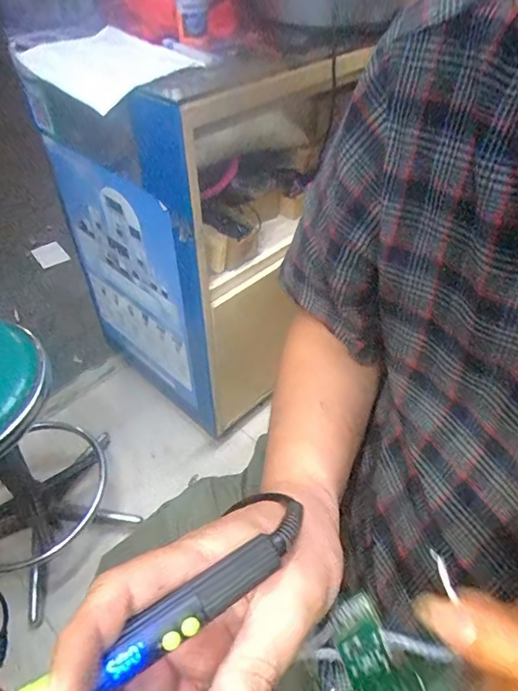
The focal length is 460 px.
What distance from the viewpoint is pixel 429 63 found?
0.241 metres

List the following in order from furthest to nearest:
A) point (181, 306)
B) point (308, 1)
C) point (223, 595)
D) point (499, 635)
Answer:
point (181, 306), point (308, 1), point (223, 595), point (499, 635)

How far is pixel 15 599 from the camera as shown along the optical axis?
3.227 ft

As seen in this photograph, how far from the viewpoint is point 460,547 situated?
29.7 cm

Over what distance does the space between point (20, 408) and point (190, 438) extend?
0.624m

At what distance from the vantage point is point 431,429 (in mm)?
325

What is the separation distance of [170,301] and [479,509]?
793 mm

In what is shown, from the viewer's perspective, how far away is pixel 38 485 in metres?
1.116

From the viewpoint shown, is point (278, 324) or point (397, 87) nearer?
point (397, 87)

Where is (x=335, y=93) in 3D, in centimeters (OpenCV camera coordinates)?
(14.7, -48.4, 88.8)

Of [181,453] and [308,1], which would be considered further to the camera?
[181,453]

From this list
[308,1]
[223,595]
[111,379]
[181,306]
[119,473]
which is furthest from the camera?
[111,379]

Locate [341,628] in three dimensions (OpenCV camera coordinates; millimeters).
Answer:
(41, 139, 226)

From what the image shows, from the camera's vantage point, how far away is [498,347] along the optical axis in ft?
0.852

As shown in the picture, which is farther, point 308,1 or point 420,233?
point 308,1

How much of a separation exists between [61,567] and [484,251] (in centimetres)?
114.2

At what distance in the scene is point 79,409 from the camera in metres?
1.515

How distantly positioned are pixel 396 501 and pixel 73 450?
116.5cm

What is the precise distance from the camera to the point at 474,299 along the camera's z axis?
263 mm

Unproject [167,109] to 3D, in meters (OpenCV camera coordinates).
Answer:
(-0.156, -0.402, 0.785)

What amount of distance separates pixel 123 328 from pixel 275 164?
621 millimetres

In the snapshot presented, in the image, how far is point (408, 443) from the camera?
34.6cm

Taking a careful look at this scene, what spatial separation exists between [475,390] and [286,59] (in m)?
0.710
